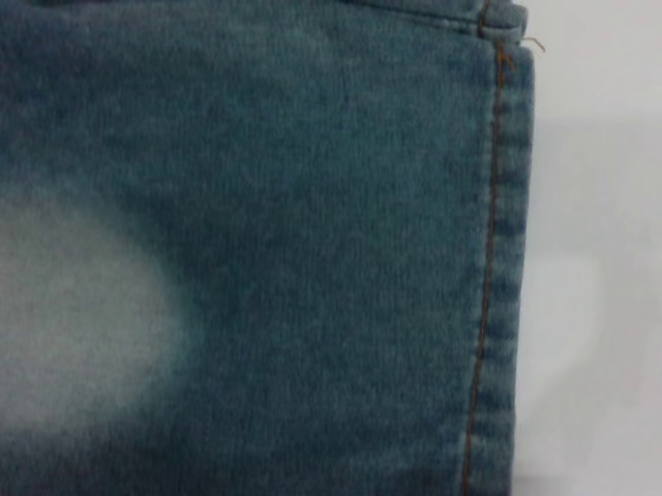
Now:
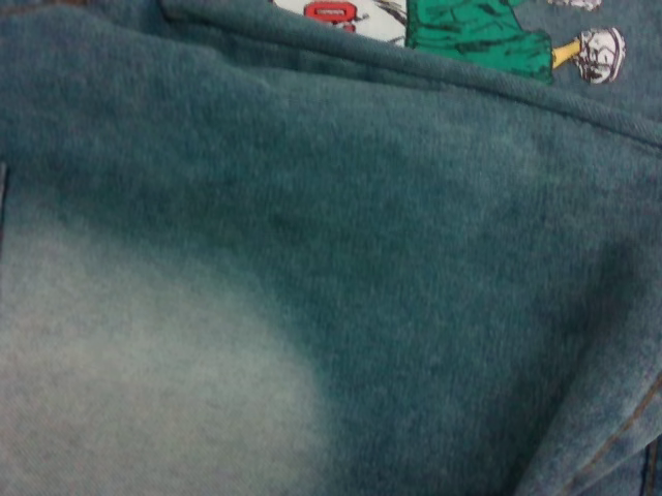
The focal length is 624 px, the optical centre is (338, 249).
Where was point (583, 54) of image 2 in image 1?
out of view
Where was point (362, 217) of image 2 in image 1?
[187, 125]
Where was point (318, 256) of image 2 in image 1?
[152, 166]
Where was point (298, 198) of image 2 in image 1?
[125, 118]
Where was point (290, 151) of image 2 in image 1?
[106, 74]
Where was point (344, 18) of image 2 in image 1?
out of view
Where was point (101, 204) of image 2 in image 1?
out of view
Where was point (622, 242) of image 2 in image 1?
[414, 106]
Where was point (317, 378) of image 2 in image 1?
[166, 271]
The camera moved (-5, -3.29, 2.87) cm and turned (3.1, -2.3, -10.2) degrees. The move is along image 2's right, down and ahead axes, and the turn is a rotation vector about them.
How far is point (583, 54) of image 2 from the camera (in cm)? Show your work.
In image 1: out of view, so can't triangulate
Depth by eye ≈ 24.7 cm
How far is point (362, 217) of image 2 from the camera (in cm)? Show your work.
In image 1: (187, 125)
Lens distortion: small
Without the rotation = (187, 125) rotated by (-3.1, 2.3, 10.2) degrees = (235, 138)
Parallax in x = 235 - 362 = -127 px
Pixels from centre = 235 - 338 = -103 px
Depth = (focal length · move right - pixels from centre · move ahead) / parallax = (624 · (-5) - (-103) · 2.87) / (-127) = (-3120 - (-295.61)) / (-127) = -2824.39 / (-127) = 22.2 cm
